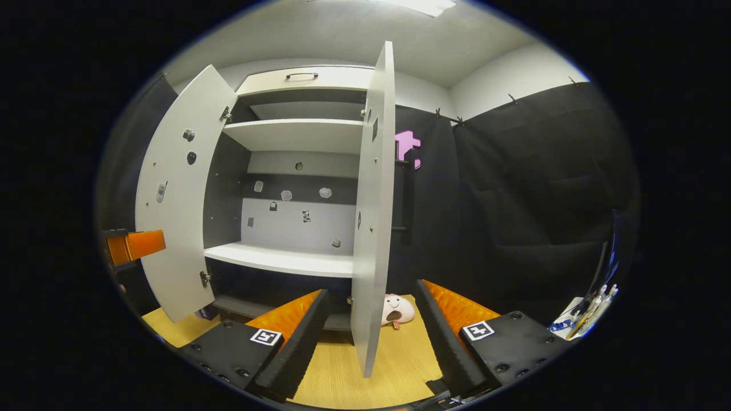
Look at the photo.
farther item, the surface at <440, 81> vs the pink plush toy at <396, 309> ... the surface at <440, 81>
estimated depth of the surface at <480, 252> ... 86.0 centimeters
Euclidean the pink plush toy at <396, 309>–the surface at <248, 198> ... 74.4 centimeters
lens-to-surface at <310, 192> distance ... 67.4 centimeters
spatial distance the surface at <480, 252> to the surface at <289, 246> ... 96.7 centimeters
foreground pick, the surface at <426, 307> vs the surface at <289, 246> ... the surface at <426, 307>
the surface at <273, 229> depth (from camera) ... 63.1 centimeters
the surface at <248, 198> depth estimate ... 61.9 centimeters
